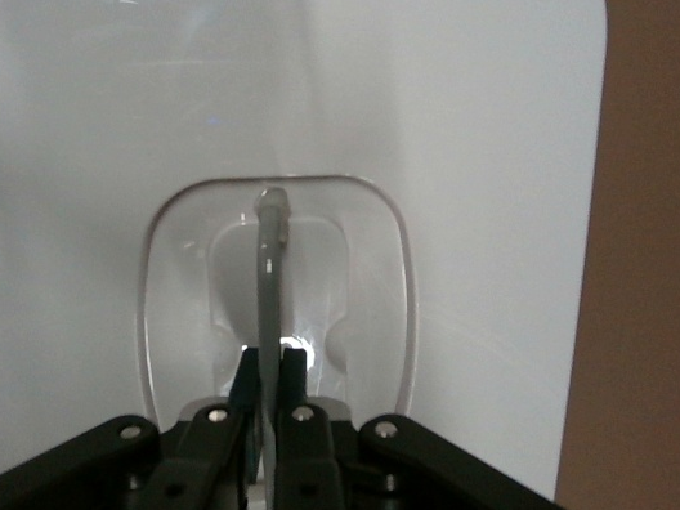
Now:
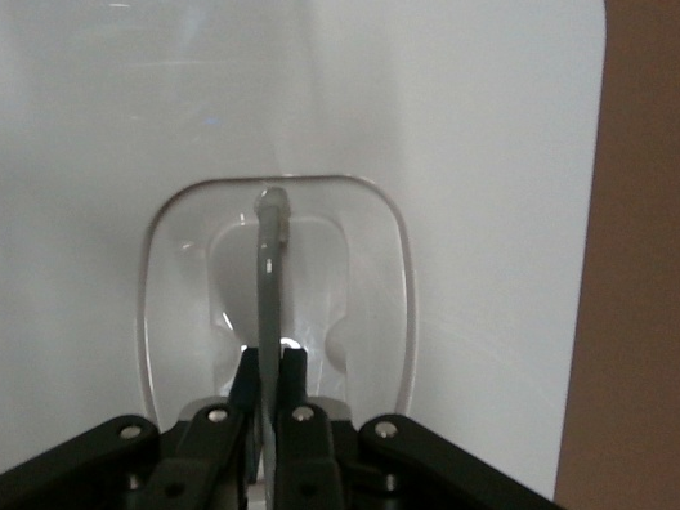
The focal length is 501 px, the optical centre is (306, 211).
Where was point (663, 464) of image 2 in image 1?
out of view
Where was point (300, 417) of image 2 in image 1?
on the gripper
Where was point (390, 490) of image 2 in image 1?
on the gripper
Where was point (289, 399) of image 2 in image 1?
on the gripper
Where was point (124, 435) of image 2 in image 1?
on the gripper
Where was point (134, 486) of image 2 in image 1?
on the gripper
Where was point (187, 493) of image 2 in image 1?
on the gripper
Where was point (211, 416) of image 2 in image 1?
on the gripper
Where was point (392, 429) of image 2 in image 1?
on the gripper
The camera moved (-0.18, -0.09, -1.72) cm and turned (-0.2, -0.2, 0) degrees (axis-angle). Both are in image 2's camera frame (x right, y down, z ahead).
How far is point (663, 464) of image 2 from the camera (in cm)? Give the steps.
Match in image 1: out of view, so can't triangulate
Depth by eye ≈ 29.3 cm
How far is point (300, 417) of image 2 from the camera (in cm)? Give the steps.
Match in image 1: it moves with the camera, so can't triangulate
Depth by eye ≈ 11.7 cm
